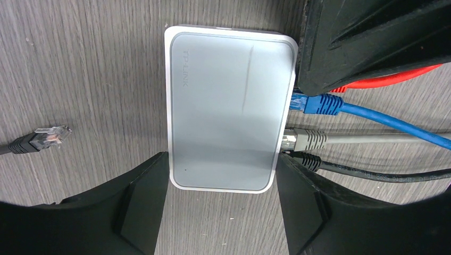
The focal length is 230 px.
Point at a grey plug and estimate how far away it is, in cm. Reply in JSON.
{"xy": [303, 139], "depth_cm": 14.9}
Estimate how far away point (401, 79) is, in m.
0.13
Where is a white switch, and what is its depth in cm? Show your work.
Position in the image: (228, 111)
Opposite edges: (167, 106), (287, 114)
Size in pixels = sqrt((287 - 167)**2 + (114 - 106)**2) = 120 px
Physical size ~ 6.8 cm
Depth = focal length * physical size / size in pixels = 230 * 6.8 / 120 = 13.0 cm
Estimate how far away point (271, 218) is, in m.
0.20
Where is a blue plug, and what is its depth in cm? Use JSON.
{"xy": [316, 104], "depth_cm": 13.7}
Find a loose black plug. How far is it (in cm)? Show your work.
Position in the image: (40, 139)
Opposite edges: (32, 132), (38, 151)
Size in pixels = sqrt((38 - 32)**2 + (151 - 132)**2) = 20 px
Physical size ~ 1.3 cm
Depth = focal length * physical size / size in pixels = 230 * 1.3 / 20 = 14.9 cm
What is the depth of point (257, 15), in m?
0.13
